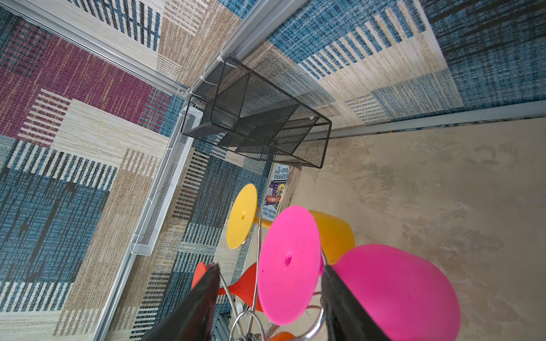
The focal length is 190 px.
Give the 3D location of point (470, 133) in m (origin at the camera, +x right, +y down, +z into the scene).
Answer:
(0.361, -0.059, 0.343)

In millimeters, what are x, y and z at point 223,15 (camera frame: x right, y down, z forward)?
(-83, -255, 342)

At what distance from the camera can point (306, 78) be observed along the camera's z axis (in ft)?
1.461

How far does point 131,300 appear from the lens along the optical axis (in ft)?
2.101

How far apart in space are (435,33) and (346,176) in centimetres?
32.1

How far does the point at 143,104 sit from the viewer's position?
2.078ft

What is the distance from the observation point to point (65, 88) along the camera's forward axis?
1.742 ft

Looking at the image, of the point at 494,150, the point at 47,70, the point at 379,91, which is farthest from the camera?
the point at 47,70

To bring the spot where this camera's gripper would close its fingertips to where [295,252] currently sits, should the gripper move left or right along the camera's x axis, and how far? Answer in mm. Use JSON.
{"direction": "right", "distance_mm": 18}

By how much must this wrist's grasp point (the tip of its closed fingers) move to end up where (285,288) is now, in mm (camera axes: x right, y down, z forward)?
(10, 27, 38)

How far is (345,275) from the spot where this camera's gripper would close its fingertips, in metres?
0.094

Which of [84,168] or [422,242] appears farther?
[84,168]

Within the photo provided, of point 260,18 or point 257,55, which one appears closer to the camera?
point 260,18

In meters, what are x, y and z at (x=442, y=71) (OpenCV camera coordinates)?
(0.288, -0.151, 0.319)

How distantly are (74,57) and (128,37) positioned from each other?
203 mm

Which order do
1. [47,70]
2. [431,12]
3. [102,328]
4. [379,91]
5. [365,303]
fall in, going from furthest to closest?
[102,328], [47,70], [379,91], [431,12], [365,303]

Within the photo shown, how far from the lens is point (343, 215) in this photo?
1.615 feet

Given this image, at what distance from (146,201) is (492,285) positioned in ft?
2.707

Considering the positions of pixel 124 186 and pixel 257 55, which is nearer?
pixel 257 55

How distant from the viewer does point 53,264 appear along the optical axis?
53.1 cm

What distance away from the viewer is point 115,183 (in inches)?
23.68

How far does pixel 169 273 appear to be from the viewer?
700 millimetres

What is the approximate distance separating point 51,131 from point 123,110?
0.177m

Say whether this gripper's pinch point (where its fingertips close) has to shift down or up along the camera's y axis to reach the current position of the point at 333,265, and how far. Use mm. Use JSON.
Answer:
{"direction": "down", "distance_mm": 30}

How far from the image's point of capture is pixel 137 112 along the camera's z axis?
0.625 metres

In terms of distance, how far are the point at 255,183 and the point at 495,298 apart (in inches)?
28.78

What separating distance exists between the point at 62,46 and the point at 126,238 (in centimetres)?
54.4
